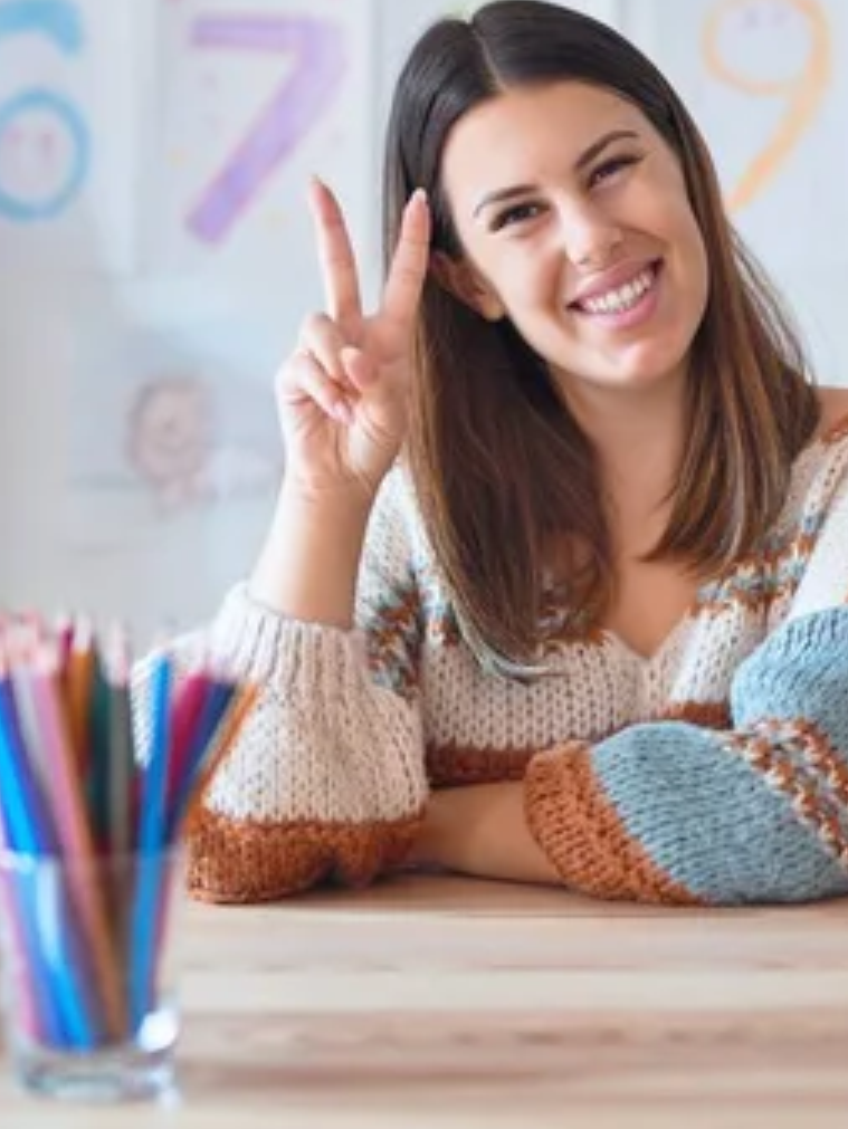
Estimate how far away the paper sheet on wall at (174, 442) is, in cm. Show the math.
Endpoints: (218, 316), (218, 579)
True size: about 30.0 cm
Size in pixels = 579 - 316 = 263 px
Focal length: about 2320 px
Distance = focal length * true size / size in pixels = 2320 * 30.0 / 263 = 264.6 cm
